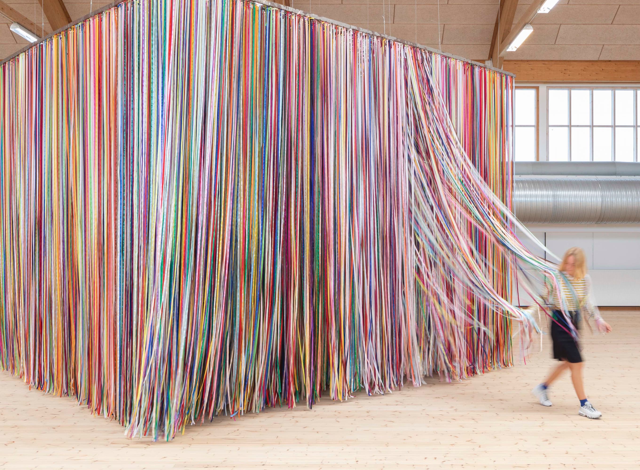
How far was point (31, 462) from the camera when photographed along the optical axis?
2.38 metres

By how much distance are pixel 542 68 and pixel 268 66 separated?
583 cm

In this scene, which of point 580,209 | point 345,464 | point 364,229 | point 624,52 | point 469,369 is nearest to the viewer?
point 345,464

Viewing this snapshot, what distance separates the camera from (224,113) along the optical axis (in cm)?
280

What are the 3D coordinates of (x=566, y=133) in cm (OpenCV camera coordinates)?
(330, -137, 796)

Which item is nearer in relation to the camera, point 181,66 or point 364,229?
point 181,66

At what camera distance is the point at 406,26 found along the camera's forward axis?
7265 mm

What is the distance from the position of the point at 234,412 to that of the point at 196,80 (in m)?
1.71

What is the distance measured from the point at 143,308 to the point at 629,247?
6987 mm

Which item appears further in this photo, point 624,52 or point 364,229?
point 624,52

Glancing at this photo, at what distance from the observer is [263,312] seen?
3.01m

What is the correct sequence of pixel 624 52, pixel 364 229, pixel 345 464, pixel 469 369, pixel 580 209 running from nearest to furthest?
pixel 345 464 → pixel 364 229 → pixel 469 369 → pixel 580 209 → pixel 624 52

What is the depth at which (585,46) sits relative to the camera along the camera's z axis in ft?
24.6

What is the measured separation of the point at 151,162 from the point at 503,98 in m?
2.81

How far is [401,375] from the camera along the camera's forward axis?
3.70 meters

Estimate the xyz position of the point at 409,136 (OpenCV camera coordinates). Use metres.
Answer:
(0.56, -0.62, 3.64)

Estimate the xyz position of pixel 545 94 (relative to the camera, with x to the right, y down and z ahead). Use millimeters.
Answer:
(3005, -1890, 7856)

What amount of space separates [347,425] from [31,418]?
1669mm

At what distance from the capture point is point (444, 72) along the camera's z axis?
12.9 feet

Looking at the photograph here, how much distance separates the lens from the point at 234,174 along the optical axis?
2.87 meters

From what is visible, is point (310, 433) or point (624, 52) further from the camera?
point (624, 52)

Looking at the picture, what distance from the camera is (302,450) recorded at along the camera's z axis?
260 cm

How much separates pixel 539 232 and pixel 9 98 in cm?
619
